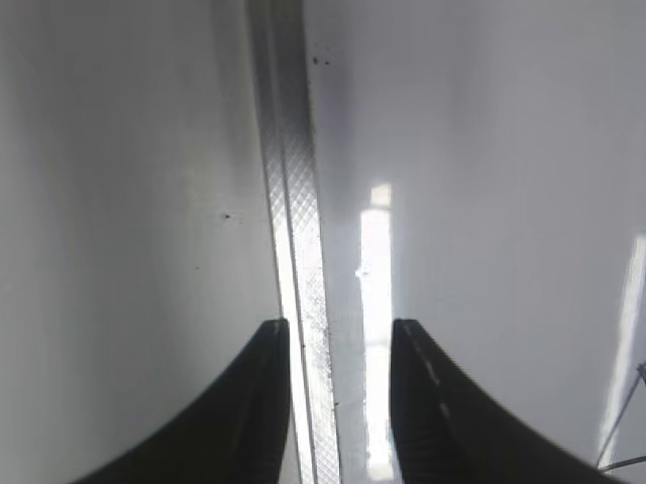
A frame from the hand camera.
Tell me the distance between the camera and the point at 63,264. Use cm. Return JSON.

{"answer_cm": 18.6}

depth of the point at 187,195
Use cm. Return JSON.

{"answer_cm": 18.1}

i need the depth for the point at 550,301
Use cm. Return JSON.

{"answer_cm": 20.3}

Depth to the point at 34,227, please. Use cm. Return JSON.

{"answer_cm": 18.1}

